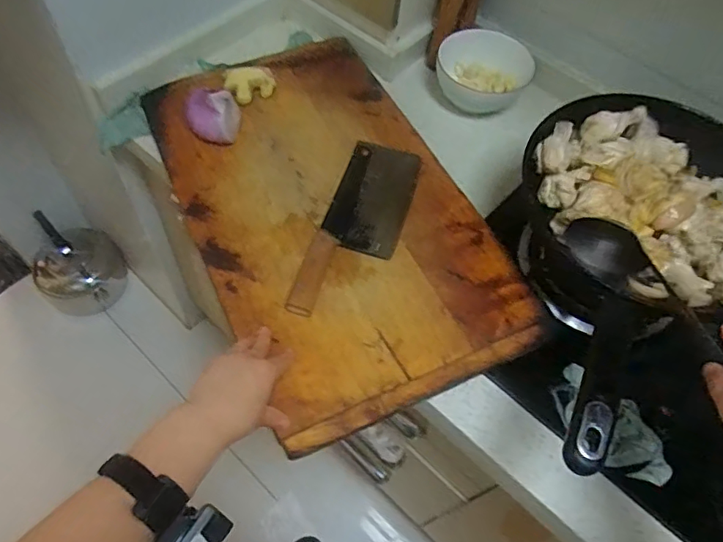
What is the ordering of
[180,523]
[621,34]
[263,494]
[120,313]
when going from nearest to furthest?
1. [180,523]
2. [621,34]
3. [263,494]
4. [120,313]

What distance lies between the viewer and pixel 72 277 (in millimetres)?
1500

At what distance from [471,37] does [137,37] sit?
0.53 meters

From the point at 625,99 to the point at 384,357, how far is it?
0.45 meters

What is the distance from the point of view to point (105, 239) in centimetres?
146.3

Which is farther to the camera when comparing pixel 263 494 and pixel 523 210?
pixel 263 494

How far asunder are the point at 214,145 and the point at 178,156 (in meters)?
0.06

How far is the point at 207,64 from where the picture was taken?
891 millimetres

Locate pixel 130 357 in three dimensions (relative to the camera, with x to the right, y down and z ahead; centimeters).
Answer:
(-73.9, 27.7, 164.4)

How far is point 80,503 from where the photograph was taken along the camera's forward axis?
0.37 m

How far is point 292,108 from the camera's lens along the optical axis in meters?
0.81

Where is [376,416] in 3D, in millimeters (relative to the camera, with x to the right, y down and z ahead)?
(15, 157, 572)

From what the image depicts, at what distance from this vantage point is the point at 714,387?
41.6 centimetres

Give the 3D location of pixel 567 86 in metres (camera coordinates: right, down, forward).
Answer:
(0.358, -0.323, 0.943)

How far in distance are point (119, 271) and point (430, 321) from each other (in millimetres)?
1202

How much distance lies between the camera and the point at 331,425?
0.56 metres

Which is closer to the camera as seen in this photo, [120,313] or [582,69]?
[582,69]

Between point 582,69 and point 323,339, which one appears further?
point 582,69

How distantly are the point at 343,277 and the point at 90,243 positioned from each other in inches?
43.67

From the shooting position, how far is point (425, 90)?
0.90 m

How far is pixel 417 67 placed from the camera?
3.109 feet

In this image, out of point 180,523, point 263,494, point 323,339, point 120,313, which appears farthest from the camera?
point 120,313

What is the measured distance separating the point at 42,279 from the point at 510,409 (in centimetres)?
145.9
